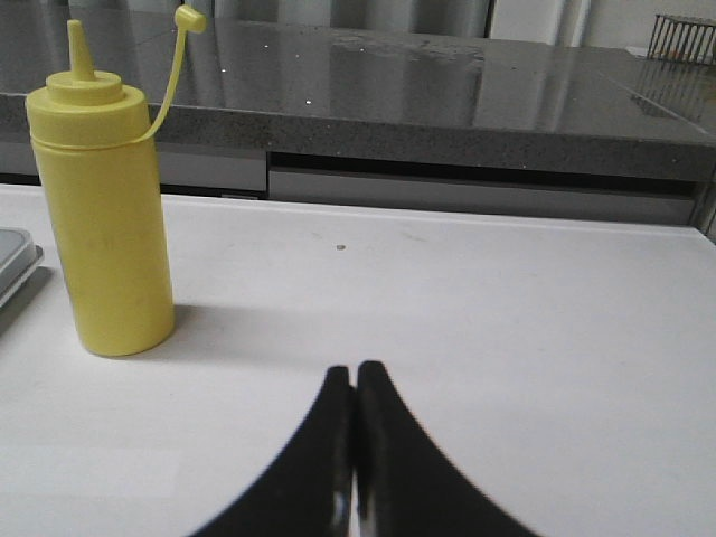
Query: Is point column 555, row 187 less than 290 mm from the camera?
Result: No
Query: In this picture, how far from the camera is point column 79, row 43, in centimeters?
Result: Depth: 29.4 cm.
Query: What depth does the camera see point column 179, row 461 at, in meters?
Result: It's roughly 0.299 m from the lens.
